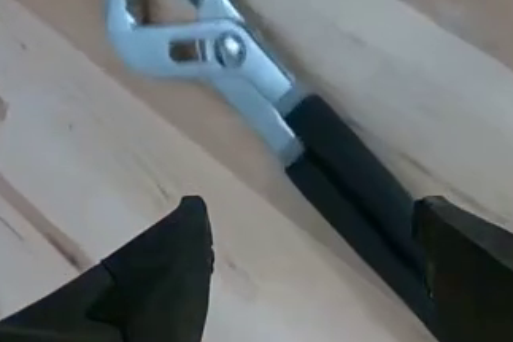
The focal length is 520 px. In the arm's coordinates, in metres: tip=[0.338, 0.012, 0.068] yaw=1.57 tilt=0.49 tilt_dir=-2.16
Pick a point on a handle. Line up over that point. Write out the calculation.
Handle: at (350, 188)
Spot straight below the gripper: (381, 167)
Gap right in the image ~ -0.010 m
Gap up in the image ~ -0.008 m
Image right, in the arm's axes = (cos(yaw), sin(yaw)) = (cos(1.57), sin(1.57)) = (0.001, 1.000)
Image up, in the arm's axes = (-sin(yaw), cos(yaw)) = (-1.000, 0.001)
Move = gap right * image right + gap up * image up = -0.010 * (0.001, 1.000) + (-0.008) * (-1.000, 0.001) = (0.008, -0.010) m
Goal = tip + move = (0.338, 0.012) + (0.008, -0.010) = (0.346, 0.002) m
Distance to move = sqrt(0.008**2 + (-0.010)**2) = 0.013 m
Already lined up (within 0.02 m)? 0.013 < 0.02, so yes
